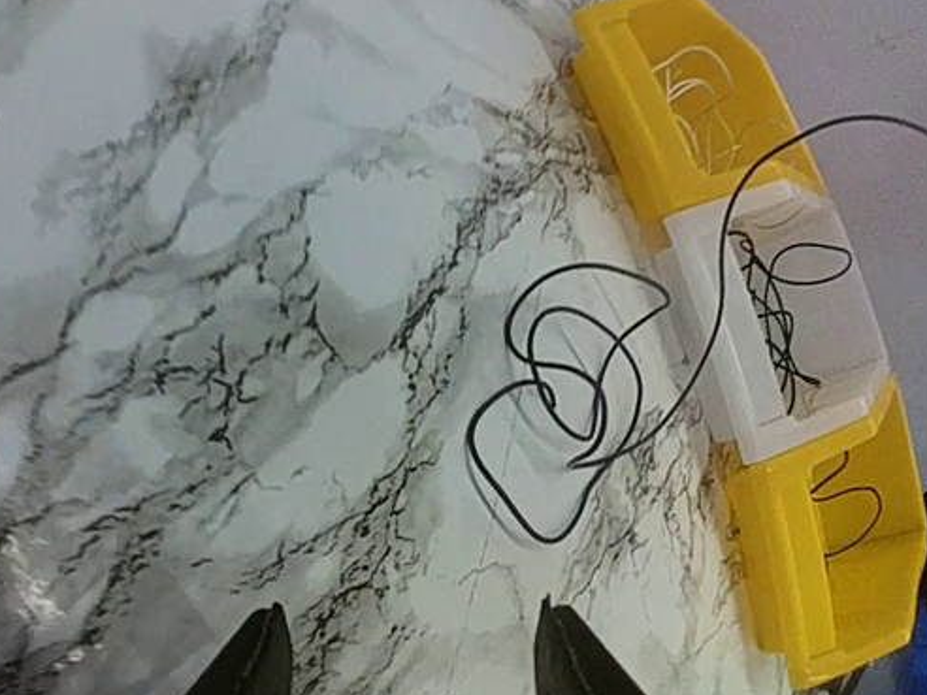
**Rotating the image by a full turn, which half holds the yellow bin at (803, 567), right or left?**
Right

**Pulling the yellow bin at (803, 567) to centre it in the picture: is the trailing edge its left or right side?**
Right

